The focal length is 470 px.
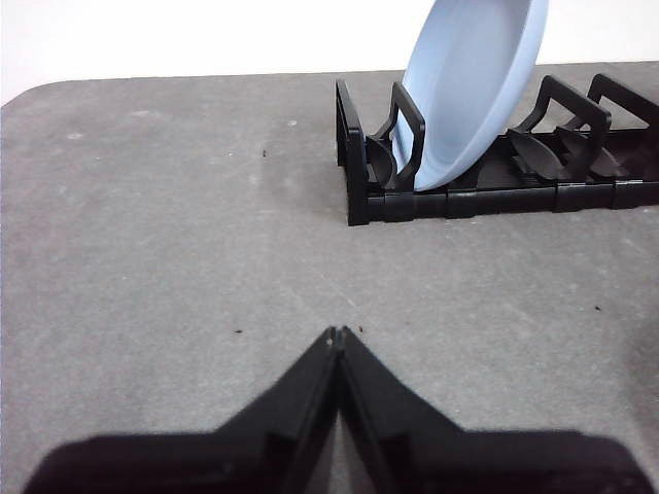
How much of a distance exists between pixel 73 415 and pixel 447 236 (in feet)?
0.871

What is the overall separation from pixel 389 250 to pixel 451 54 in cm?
19.3

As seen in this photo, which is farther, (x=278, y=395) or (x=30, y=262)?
(x=30, y=262)

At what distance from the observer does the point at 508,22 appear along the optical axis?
33.4 centimetres

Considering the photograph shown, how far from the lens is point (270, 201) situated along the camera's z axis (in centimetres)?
40.3

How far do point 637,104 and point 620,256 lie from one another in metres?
0.139

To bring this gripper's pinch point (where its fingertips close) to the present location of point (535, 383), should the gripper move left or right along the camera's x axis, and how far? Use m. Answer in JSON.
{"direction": "right", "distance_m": 0.104}

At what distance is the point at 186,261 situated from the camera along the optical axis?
0.337 metres

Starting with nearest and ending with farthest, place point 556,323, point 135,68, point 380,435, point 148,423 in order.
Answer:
point 380,435 < point 148,423 < point 556,323 < point 135,68

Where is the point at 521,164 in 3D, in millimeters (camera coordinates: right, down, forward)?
(166, -75, 422)

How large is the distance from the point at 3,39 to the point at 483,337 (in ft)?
2.503

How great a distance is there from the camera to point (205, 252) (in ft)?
1.131

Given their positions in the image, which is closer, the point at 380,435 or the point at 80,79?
the point at 380,435

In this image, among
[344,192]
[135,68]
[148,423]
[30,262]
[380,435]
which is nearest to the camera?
[380,435]

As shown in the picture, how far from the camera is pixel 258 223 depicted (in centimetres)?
37.5

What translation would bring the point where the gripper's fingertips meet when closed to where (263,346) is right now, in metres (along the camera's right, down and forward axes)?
(-0.044, 0.028, 0.149)

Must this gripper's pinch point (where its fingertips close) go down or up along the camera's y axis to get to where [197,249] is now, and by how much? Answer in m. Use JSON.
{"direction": "up", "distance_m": 0.028}

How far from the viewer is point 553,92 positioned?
422 millimetres

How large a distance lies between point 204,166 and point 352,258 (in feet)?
0.675

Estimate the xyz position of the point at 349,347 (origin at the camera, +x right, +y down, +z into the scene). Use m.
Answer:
(0.003, 0.025, 0.115)

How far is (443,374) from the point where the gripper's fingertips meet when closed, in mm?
148

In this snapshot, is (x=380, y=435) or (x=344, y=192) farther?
(x=344, y=192)

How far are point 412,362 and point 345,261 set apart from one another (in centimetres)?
9.8

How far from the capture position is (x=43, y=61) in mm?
681

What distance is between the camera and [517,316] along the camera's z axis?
288mm

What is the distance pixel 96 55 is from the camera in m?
0.680

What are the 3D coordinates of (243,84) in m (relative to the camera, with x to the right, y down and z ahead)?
(-0.133, -0.231, 0.664)
